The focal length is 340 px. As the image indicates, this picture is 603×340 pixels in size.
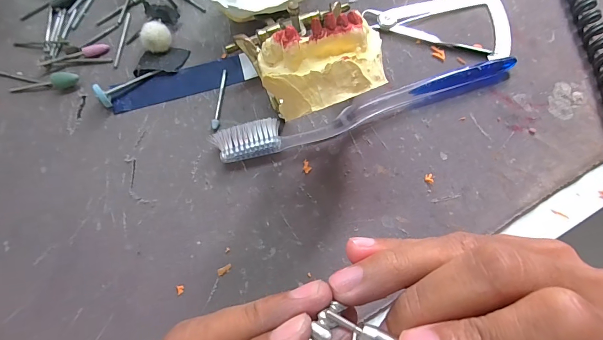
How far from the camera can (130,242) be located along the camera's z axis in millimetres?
195

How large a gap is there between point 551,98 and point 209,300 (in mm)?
236

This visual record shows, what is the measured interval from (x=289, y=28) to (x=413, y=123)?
0.343 ft

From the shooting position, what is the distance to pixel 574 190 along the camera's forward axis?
187mm

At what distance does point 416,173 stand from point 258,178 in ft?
0.306

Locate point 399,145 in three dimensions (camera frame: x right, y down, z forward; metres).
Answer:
(0.060, -0.015, 0.202)

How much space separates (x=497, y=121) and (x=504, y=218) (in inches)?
2.39

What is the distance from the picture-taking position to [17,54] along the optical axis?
24.4 cm

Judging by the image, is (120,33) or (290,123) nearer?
(290,123)

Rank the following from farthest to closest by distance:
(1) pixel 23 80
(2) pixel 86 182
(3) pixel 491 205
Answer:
(1) pixel 23 80
(2) pixel 86 182
(3) pixel 491 205

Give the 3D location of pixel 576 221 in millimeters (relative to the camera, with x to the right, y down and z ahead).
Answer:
(155, 29, 182)

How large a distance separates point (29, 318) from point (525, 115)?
30.1 centimetres

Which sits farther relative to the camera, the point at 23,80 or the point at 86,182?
the point at 23,80

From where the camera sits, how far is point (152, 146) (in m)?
0.214

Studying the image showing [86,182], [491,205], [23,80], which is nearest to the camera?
[491,205]

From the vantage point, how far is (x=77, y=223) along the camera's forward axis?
20.1 centimetres

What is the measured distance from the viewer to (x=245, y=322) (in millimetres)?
109

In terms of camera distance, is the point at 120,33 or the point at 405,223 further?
the point at 120,33

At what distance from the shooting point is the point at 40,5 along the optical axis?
0.843 ft

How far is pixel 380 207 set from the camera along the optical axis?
7.51 inches

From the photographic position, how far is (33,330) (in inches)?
7.19

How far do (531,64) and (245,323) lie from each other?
230 mm

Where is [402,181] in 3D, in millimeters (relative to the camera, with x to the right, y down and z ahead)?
(59, 7, 195)
